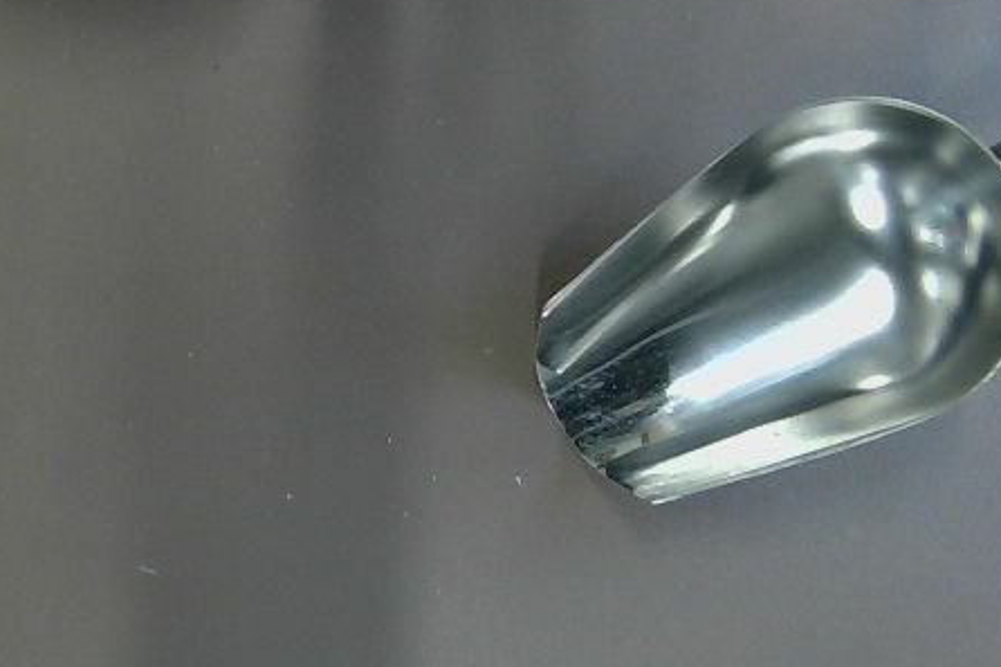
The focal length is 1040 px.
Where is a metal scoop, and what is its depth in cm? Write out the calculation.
Pixel: (797, 295)
Opposite edges: (820, 105), (924, 418)
Size in the image = √((924 − 820)² + (418 − 105)²) = 330 px
Physical size ≈ 9.8 cm
Depth = focal length × physical size ÷ size in the image = 1040 × 9.8 ÷ 330 = 30.9 cm
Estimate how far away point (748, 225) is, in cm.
31.7
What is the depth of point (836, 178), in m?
0.313
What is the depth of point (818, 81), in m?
0.345
